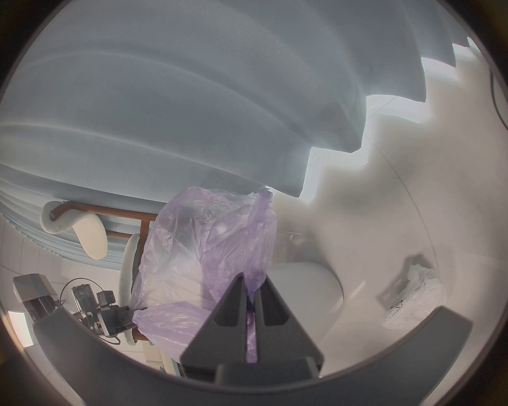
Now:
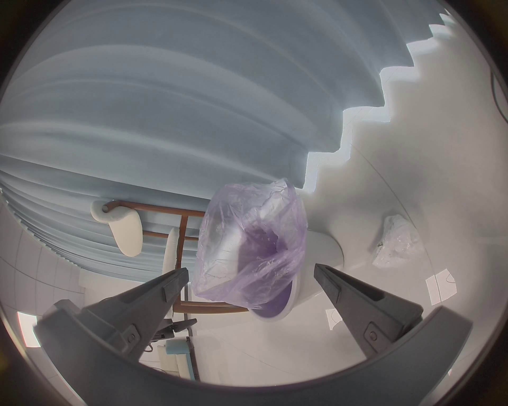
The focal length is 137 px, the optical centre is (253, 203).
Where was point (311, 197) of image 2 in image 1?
[309, 210]
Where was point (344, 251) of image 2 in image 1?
[346, 291]
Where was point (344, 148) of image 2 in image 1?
[364, 148]
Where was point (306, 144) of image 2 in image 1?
[312, 137]
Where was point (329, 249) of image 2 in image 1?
[328, 296]
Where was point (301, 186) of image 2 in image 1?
[297, 194]
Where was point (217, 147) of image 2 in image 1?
[162, 132]
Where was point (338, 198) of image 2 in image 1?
[347, 219]
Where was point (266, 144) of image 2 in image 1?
[250, 130]
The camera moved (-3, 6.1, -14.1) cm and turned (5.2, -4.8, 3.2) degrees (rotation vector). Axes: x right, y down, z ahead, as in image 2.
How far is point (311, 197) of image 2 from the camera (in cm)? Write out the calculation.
In image 1: (309, 210)
Lens distortion: small
Corrected for the turn = (309, 210) rotated by (-5.2, 4.8, -3.2) degrees = (324, 219)
Disparity in y = 219 - 197 = 22 px
Pixels from centre = 219 - 203 = 16 px
Depth = (focal length * move down - pixels from centre * move ahead) / disparity = (137 * 6.1 - 16 * (-14.1)) / 22 = (835.7 - (-225.6)) / 22 = 1061.3 / 22 = 48.2 cm
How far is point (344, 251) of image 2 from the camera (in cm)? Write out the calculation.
In image 1: (346, 291)
Lens distortion: too large to triangulate
Depth ≈ 33.5 cm
